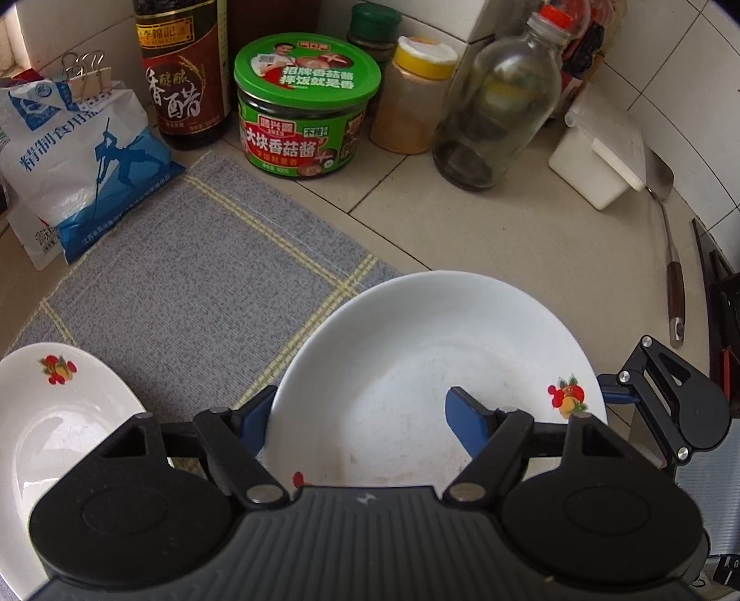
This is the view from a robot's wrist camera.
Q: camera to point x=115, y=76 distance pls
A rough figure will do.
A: about 0.15 metres
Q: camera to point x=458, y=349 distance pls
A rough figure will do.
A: about 0.16 metres
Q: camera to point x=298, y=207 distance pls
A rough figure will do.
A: about 0.23 metres
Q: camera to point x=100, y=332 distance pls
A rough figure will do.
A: about 0.16 metres
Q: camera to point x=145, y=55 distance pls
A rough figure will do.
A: about 0.15 metres
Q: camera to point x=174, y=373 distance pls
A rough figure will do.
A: about 0.17 metres
